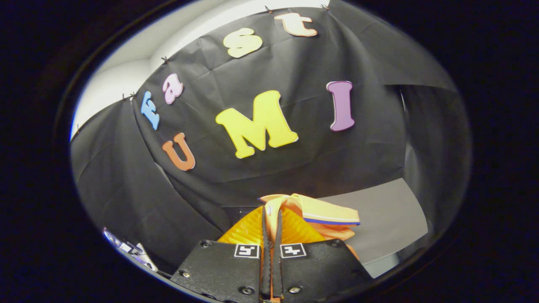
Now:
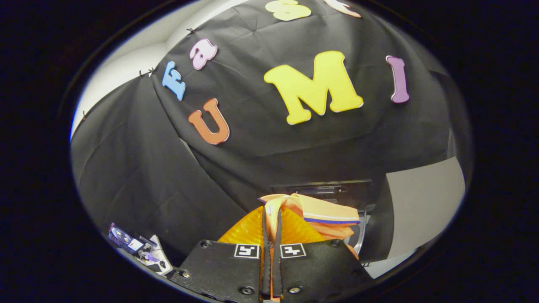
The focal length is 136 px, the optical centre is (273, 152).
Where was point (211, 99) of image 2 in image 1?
[179, 133]
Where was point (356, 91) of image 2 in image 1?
[291, 127]
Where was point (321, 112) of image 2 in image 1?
[262, 148]
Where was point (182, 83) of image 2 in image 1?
[157, 115]
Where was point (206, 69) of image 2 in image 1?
[175, 104]
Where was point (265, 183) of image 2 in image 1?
[227, 204]
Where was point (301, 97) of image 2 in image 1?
[244, 136]
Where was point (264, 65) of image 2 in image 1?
[216, 107]
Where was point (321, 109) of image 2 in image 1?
[262, 145]
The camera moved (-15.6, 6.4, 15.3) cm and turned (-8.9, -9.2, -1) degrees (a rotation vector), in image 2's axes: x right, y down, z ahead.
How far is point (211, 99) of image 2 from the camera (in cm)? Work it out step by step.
Match in image 1: (179, 133)
Lens distortion: too large to triangulate
Depth by eye ≈ 66.0 cm
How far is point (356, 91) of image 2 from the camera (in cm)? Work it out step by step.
Match in image 1: (291, 127)
Lens distortion: too large to triangulate
Depth by eye ≈ 44.2 cm
